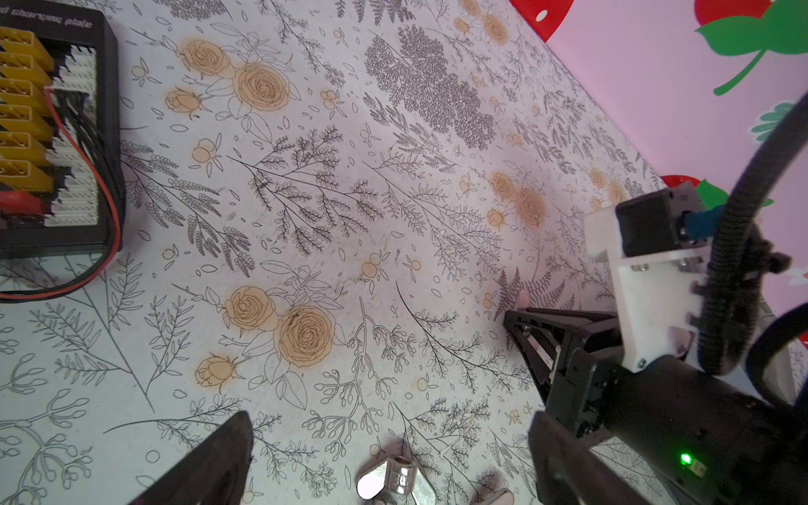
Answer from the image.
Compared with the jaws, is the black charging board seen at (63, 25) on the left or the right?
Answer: Left, that's it.
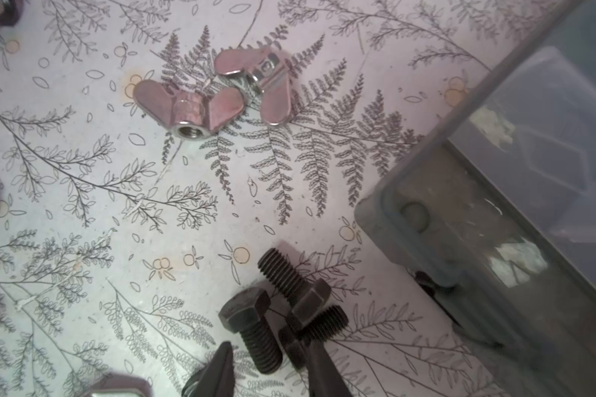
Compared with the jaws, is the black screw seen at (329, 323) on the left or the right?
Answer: Right, that's it.
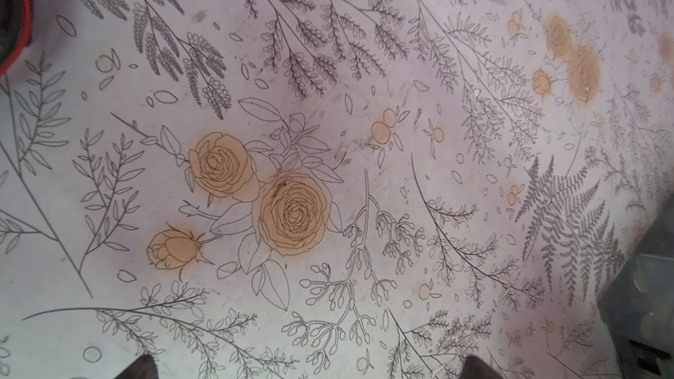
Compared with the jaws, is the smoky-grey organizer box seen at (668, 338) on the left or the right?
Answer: Right, that's it.
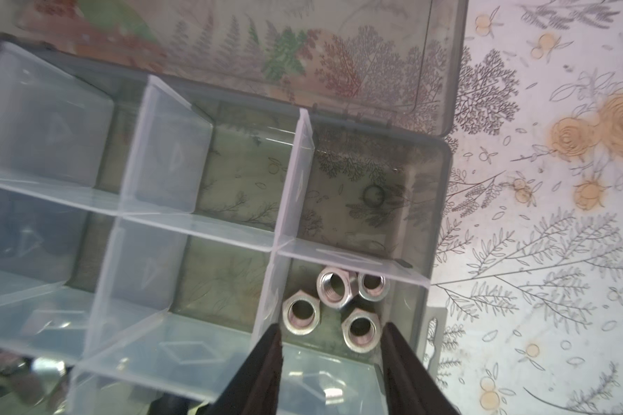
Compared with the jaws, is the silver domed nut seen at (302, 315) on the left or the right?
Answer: Left, that's it.
